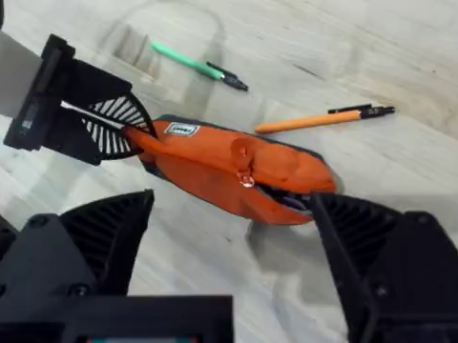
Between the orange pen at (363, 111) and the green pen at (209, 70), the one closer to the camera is the orange pen.
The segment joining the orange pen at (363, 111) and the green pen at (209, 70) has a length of 18 centimeters.
